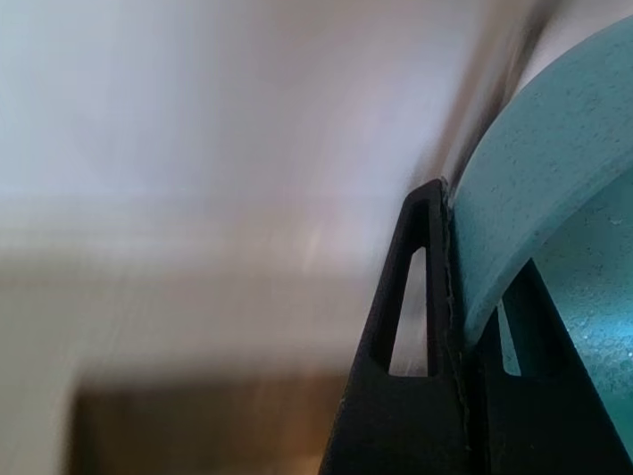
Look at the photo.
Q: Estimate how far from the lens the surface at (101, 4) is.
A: 34.9 centimeters, roughly.
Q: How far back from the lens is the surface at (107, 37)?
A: Around 36.3 centimeters.
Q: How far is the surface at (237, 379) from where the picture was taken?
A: Roughly 44.9 centimeters.
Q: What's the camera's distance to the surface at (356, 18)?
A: Maybe 37.9 centimeters.
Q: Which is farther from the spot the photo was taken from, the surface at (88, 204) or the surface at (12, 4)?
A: It's the surface at (88, 204).
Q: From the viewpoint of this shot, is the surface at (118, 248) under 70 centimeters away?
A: Yes
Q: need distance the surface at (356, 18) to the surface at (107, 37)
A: About 15.3 centimeters, straight-line.
